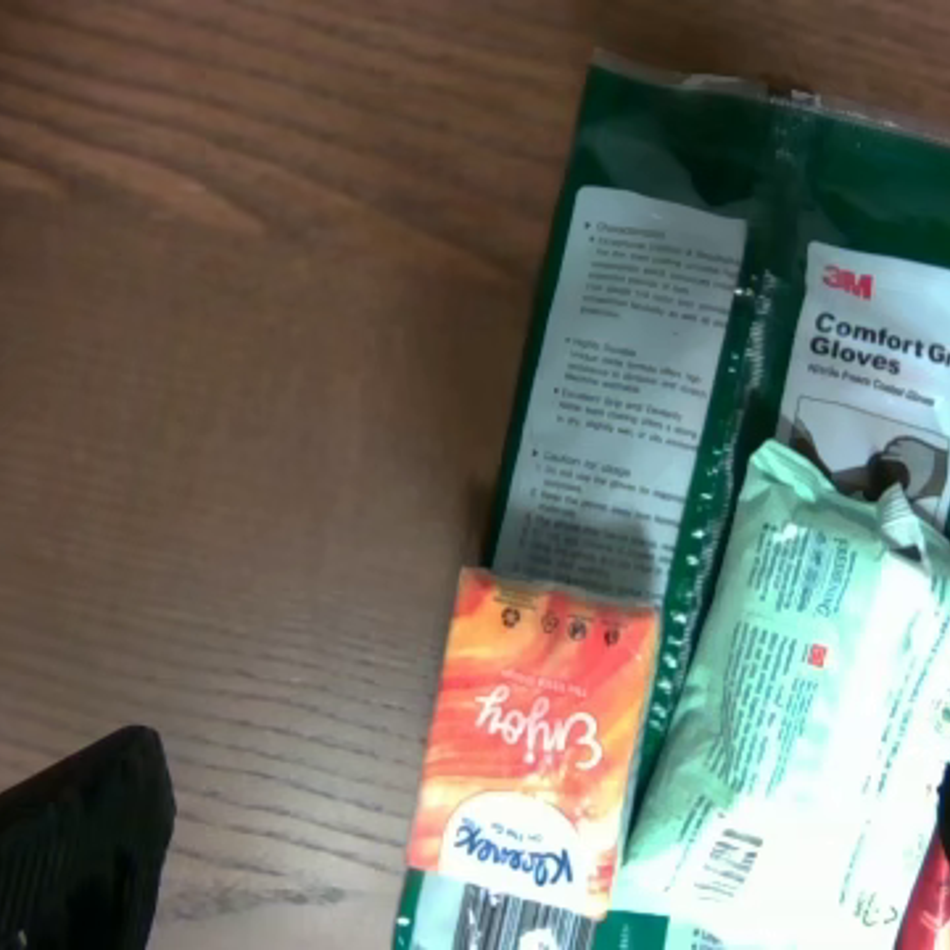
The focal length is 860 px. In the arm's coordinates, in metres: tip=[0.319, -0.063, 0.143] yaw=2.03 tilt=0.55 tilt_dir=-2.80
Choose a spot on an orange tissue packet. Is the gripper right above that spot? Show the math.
Orange tissue packet: at (534, 734)
Where the gripper would land: (513, 659)
Gap right in the picture ≈ 0.006 m
Gap up in the picture ≈ -0.017 m
Picture right, in the arm's axes = (cos(yaw), sin(yaw)) = (cos(2.03), sin(2.03)) = (-0.443, 0.896)
Picture up, in the arm's axes = (-sin(yaw), cos(yaw)) = (-0.896, -0.443)
Move = gap right * picture right + gap up * picture up = 0.006 * (-0.443, 0.896) + (-0.017) * (-0.896, -0.443) = (0.013, 0.013) m
Target = tip + move = (0.319, -0.063) + (0.013, 0.013) = (0.332, -0.050) m
Length of the move = sqrt(0.013^2 + 0.013^2) = 0.018 m
Lined up (within 0.02 m)? 0.018 < 0.02, so yes
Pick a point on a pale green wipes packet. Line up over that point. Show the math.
Pale green wipes packet: at (856, 618)
Where the gripper would land: (513, 659)
Gap right in the picture ≈ 0.086 m
Gap up in the picture ≈ 0.010 m
Picture right, in the arm's axes = (cos(yaw), sin(yaw)) = (cos(2.03), sin(2.03)) = (-0.443, 0.896)
Picture up, in the arm's axes = (-sin(yaw), cos(yaw)) = (-0.896, -0.443)
Move = gap right * picture right + gap up * picture up = 0.086 * (-0.443, 0.896) + 0.010 * (-0.896, -0.443) = (-0.047, 0.073) m
Target = tip + move = (0.319, -0.063) + (-0.047, 0.073) = (0.272, 0.010) m
Length of the move = sqrt((-0.047)^2 + 0.073^2) = 0.087 m
Lined up before moving (within 0.02 m)? 0.087 >= 0.02, so no
